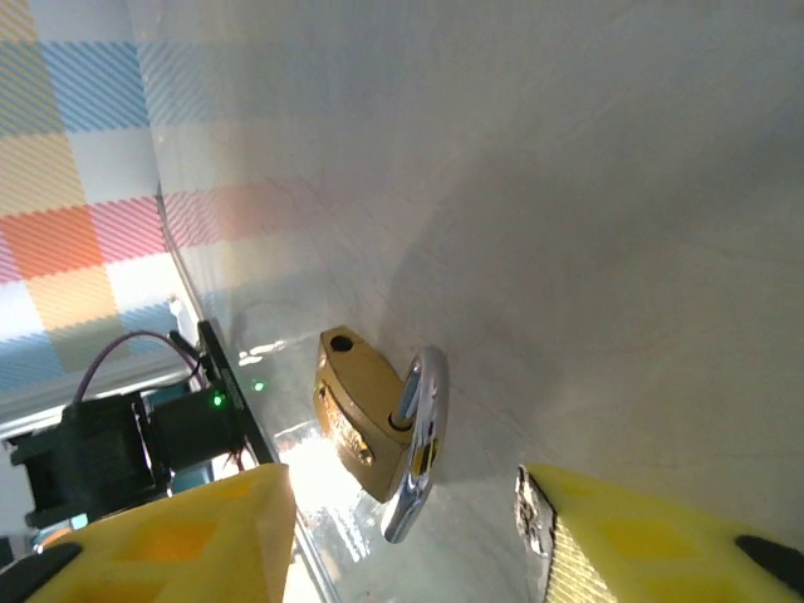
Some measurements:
Lateral offset, tool tip to the small brass padlock? Tell me briefly.

Estimate: 0.2 inches left.

What's the approach distance from the fingertips to the small brass padlock? Tell me briefly.

1.7 inches ahead.

